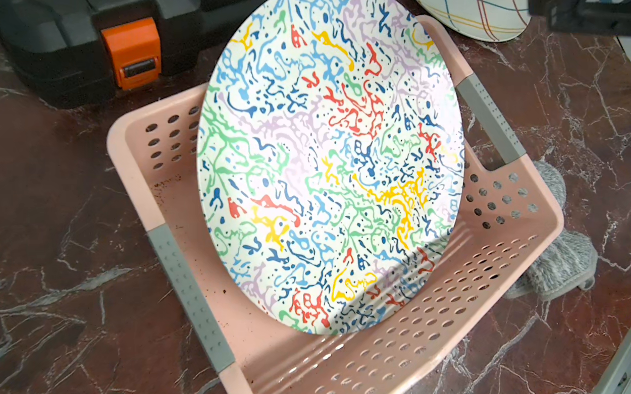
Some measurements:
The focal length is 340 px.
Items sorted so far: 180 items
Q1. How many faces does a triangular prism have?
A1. A triangular prism has five faces.

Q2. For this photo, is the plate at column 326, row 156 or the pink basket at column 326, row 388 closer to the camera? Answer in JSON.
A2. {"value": "pink basket"}

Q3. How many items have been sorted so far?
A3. 180 items

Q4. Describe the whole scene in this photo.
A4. A pink plastic basket with grey handles sits on a reddish-brown marbled surface, holding a white oval plate-like item covered in colourful squiggles. A dark case with an orange latch is at the upper left, and part of a white round item with coloured lines shows at the top right. A grey fuzzy item lies beside the basket on the right.

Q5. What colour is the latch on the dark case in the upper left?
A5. The latch on the dark case is orange.

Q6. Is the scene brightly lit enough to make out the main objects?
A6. Yes, it is well lit.

